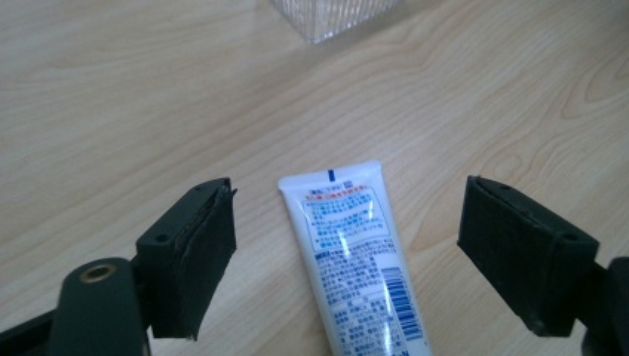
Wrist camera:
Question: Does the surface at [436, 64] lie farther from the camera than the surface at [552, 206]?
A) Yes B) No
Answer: A)

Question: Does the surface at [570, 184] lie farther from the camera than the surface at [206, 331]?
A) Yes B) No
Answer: A)

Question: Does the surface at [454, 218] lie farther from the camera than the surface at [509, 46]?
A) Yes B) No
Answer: B)

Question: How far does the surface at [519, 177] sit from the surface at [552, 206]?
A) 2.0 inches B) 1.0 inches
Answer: B)

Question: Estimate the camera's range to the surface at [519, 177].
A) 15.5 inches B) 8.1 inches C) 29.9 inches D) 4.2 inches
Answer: B)

